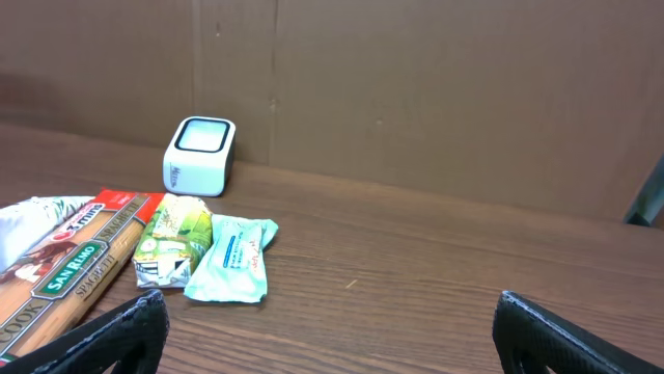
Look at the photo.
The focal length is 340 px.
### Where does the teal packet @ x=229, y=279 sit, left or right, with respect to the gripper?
left

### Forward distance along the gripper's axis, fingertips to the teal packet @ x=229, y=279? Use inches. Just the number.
7.4

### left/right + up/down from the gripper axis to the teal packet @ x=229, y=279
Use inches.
left 3.9; down 5.9

